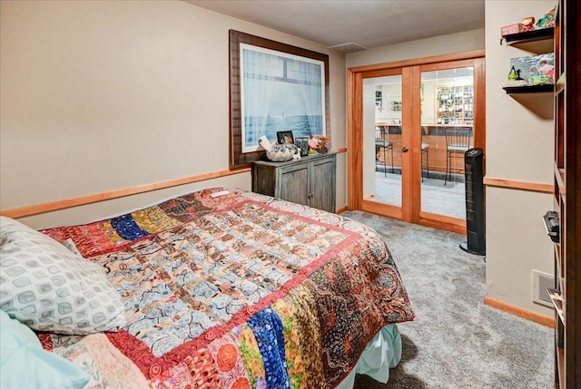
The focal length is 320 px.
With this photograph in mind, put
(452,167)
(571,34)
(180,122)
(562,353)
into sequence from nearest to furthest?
(571,34)
(562,353)
(180,122)
(452,167)

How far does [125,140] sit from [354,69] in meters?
3.44

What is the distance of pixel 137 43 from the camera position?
2445 millimetres

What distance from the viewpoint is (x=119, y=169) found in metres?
2.44

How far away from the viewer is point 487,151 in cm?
240

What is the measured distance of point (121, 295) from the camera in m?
1.33

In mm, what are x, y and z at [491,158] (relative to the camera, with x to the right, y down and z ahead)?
(1495, -270, 2385)

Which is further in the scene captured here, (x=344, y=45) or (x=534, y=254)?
(x=344, y=45)

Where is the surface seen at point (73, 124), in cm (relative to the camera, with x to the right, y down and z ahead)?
(-147, -47, 217)

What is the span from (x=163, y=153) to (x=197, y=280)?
159 centimetres

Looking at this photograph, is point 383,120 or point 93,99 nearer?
point 93,99

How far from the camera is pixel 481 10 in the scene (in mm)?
3016

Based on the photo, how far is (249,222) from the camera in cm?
214

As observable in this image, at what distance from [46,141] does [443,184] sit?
13.9ft

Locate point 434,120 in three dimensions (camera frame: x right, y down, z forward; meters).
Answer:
(1.87, -0.97, 4.16)

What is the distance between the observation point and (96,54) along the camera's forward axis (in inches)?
88.5

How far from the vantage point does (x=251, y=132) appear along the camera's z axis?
3.40 m

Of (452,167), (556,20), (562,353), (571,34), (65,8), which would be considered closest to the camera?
(571,34)

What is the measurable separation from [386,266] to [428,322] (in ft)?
2.80

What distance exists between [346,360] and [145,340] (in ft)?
2.91

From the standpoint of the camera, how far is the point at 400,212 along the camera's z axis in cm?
458

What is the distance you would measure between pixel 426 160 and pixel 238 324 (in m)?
3.89

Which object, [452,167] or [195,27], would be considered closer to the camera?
[195,27]
